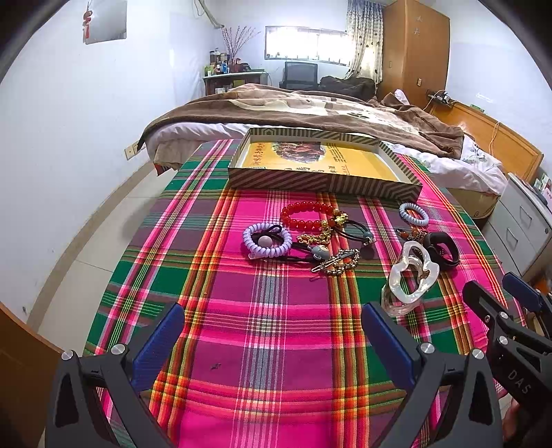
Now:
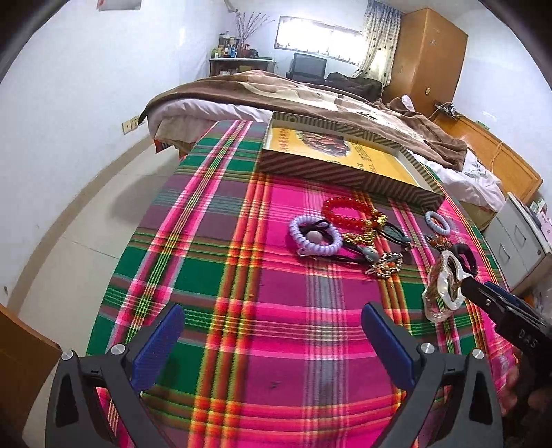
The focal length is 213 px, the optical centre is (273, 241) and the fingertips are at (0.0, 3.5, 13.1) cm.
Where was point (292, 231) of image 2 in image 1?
[244, 238]
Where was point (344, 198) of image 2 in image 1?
[304, 203]
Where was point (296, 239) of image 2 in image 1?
[246, 245]
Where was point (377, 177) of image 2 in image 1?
[340, 178]
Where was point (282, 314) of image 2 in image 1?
[229, 308]
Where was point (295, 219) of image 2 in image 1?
[249, 227]
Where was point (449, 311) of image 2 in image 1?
[409, 304]
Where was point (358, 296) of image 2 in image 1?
[304, 292]
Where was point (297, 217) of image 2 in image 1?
[252, 225]
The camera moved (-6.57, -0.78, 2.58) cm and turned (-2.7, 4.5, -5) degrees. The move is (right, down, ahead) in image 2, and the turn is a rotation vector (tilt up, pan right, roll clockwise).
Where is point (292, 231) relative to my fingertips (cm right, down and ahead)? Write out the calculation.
In image 1: (244, 238)
Lens distortion: small
Without the rotation = (244, 238) rotated by (2.7, -4.5, 5) degrees = (228, 225)
Parallax in x = 228 - 292 = -64 px
Pixels from centre = 228 - 273 = -45 px
Depth = (focal length * move right - pixels from centre * move ahead) / parallax = (213 * (-6.57) - (-45) * 2.58) / (-64) = (-1399.41 - (-116.1)) / (-64) = -1283.31 / (-64) = 20.1 cm
Right of the camera = (x - centre x) * depth / focal length = (292 - 273) * 20.1 / 213 = 1.8 cm
Down from the camera = (y - centre y) * depth / focal length = (231 - 241) * 20.1 / 213 = -0.9 cm
Offset = (right, down, depth) - fingertips = (1.8, -0.9, 20.1) - (0.0, 3.5, 13.1) = (1.8, -4.4, 7.0) cm
Between the fingers? no
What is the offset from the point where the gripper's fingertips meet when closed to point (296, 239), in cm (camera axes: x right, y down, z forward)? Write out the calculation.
In image 1: (246, 245)
Lens distortion: small
Without the rotation = (246, 245) rotated by (2.7, -4.5, 5) degrees = (229, 232)
Parallax in x = 229 - 296 = -67 px
Pixels from centre = 229 - 273 = -44 px
Depth = (focal length * move right - pixels from centre * move ahead) / parallax = (213 * (-6.57) - (-44) * 2.58) / (-67) = (-1399.41 - (-113.52)) / (-67) = -1285.89 / (-67) = 19.2 cm
Right of the camera = (x - centre x) * depth / focal length = (296 - 273) * 19.2 / 213 = 2.1 cm
Down from the camera = (y - centre y) * depth / focal length = (239 - 241) * 19.2 / 213 = -0.2 cm
Offset = (right, down, depth) - fingertips = (2.1, -0.2, 19.2) - (0.0, 3.5, 13.1) = (2.1, -3.7, 6.1) cm
Between the fingers? no
